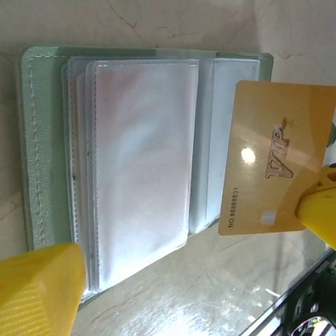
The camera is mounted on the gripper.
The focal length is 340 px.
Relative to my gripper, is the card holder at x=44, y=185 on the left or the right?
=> left
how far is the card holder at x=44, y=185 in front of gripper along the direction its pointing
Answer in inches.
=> 1.0 inches
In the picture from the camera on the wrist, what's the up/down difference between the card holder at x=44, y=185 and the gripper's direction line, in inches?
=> up: 0.3 inches
